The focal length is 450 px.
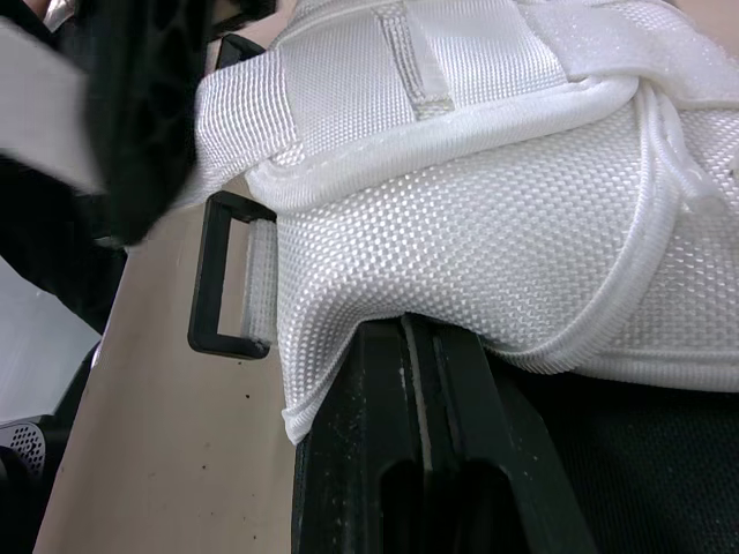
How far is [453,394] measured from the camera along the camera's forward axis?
6.1 centimetres

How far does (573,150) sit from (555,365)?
3.5 centimetres

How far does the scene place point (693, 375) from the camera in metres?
0.073

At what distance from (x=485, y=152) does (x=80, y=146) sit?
7.7 centimetres

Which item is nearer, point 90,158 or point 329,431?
point 329,431

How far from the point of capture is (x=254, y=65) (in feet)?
0.279

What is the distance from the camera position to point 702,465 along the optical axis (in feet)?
0.250

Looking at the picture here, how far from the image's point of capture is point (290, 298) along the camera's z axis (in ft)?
0.249

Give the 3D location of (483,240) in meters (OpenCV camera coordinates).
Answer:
(0.017, -0.006, 0.069)

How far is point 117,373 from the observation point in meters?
0.154

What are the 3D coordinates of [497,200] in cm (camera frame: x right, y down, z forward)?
(1.9, -1.2, 7.0)

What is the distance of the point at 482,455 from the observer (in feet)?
0.180

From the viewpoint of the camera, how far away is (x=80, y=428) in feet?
0.479

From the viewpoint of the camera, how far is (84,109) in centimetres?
8.6

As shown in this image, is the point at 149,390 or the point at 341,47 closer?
the point at 341,47

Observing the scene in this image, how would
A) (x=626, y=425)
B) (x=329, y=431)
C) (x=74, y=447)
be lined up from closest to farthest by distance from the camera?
1. (x=329, y=431)
2. (x=626, y=425)
3. (x=74, y=447)

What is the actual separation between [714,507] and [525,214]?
2.25 inches

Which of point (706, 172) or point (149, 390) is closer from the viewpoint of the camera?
point (706, 172)

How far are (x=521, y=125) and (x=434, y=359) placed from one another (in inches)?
1.54

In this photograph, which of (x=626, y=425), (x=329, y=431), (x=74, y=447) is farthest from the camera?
(x=74, y=447)

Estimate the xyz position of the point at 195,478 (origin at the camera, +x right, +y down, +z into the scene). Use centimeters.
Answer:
(-4.9, 5.4, 12.4)

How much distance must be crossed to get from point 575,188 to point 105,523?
145 millimetres
